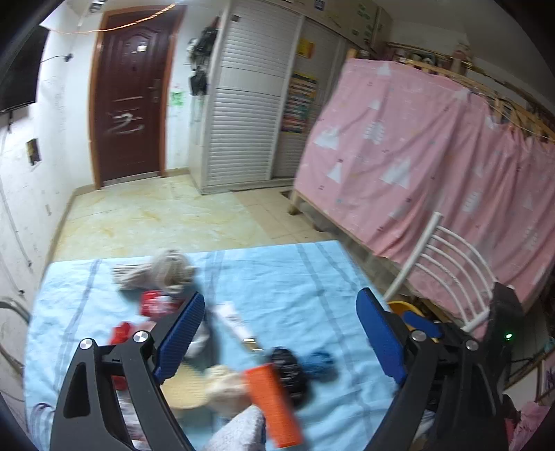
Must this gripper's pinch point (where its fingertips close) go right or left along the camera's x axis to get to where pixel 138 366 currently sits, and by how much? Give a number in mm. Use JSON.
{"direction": "left", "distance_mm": 45}

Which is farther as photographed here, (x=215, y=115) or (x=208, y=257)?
(x=215, y=115)

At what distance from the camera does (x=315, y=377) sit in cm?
21.3

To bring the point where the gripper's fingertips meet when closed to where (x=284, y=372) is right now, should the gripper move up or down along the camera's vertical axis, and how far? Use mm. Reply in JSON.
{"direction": "down", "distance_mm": 103}

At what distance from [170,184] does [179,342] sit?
92.99 inches

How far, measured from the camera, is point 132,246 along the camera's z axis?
1266 millimetres

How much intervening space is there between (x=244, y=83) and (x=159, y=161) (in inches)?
51.21

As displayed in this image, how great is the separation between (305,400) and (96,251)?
64.83 inches

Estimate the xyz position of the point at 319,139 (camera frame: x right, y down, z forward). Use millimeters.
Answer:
(322, -770, 1554)

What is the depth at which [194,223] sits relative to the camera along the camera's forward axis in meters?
1.61

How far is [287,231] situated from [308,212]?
11.67 inches

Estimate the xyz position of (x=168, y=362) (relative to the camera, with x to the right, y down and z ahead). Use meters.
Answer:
(-0.041, 0.047, 0.062)

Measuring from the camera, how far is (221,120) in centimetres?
162.1

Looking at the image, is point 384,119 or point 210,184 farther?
point 210,184

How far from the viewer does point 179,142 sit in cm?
205.4

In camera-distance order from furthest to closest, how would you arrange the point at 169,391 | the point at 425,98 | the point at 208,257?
the point at 425,98, the point at 208,257, the point at 169,391

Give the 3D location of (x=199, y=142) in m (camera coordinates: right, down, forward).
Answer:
(-0.735, -0.876, 1.747)

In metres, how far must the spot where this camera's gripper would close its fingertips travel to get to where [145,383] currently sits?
0.10

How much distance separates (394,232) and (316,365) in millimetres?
1231

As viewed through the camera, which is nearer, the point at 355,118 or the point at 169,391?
the point at 169,391

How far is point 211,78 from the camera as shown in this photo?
4.325 feet

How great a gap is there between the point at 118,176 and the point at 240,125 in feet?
4.95

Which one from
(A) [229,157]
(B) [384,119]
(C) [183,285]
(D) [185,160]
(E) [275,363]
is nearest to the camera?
(E) [275,363]

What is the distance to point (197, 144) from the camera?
71.34 inches

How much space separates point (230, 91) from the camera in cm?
148.7

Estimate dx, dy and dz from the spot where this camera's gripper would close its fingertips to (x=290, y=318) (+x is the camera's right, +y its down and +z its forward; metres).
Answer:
(0.016, 0.078, 0.149)

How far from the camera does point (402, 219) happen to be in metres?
1.18
